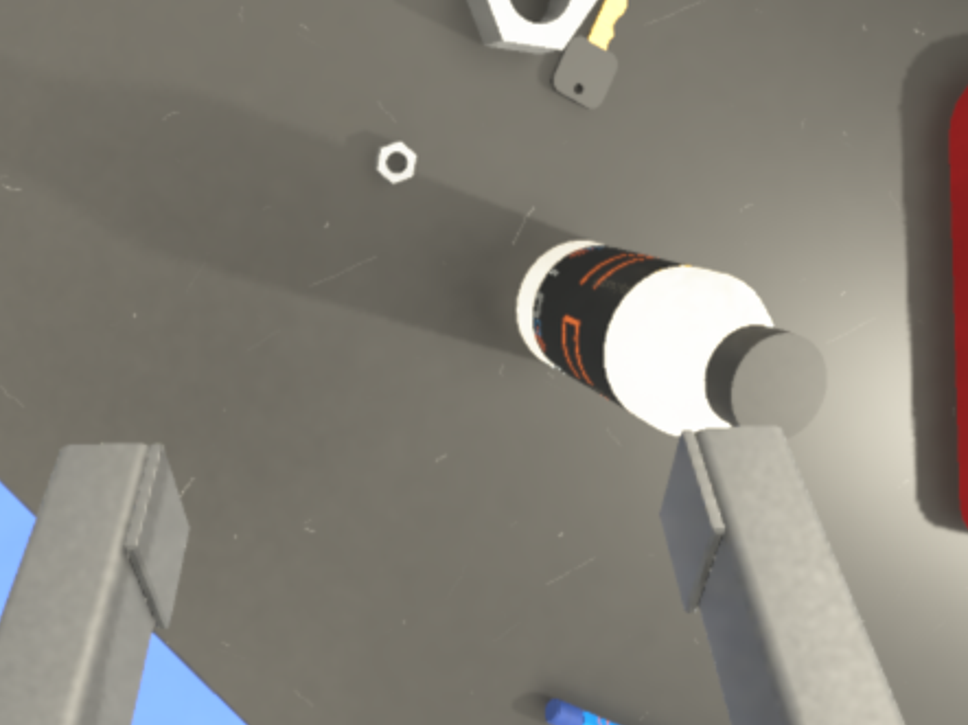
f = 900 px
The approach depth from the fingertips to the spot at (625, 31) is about 9.4 inches.
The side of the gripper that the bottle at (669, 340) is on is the right.
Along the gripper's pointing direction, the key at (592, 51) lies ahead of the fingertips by 9.0 inches.
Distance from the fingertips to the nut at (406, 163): 8.0 inches.
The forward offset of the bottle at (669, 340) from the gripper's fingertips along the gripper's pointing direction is 3.9 inches.
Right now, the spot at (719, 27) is 11.0 inches from the gripper tips.
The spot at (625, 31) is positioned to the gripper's right.
